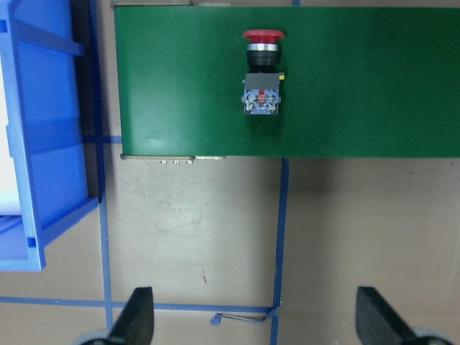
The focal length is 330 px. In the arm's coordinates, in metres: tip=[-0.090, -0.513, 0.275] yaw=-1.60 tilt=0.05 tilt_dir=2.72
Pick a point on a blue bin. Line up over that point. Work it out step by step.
Blue bin: pixel (39, 50)
Where the gripper would land: (247, 183)
Gap right in the image ≈ -0.202 m
Gap up in the image ≈ 0.153 m
Image right, in the arm's axes = (cos(yaw), sin(yaw)) = (cos(-1.60), sin(-1.60)) = (-0.029, -1.000)
Image up, in the arm's axes = (-sin(yaw), cos(yaw)) = (1.000, -0.029)
Move = gap right · image right + gap up · image up = -0.202 · (-0.029, -1.000) + 0.153 · (1.000, -0.029) = (0.159, 0.198) m
Goal = tip + move = (-0.090, -0.513) + (0.159, 0.198) = (0.069, -0.315) m
Distance to move = √(0.159² + 0.198²) = 0.254 m
Lined up to begin with (within 0.02 m)? 0.254 ≥ 0.02, so no
